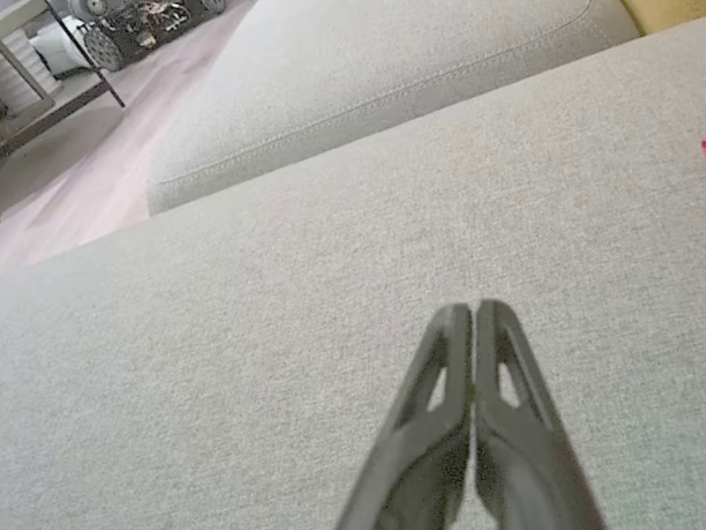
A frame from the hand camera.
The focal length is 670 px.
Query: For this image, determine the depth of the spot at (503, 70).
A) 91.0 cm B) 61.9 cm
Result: B
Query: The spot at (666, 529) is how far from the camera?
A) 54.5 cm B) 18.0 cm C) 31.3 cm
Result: B
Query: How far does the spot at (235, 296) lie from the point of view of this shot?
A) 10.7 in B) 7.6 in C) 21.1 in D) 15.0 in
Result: D
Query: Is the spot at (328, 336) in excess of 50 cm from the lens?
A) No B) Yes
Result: A
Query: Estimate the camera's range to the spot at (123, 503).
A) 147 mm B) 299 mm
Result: B
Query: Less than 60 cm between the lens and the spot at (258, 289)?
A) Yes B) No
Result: A
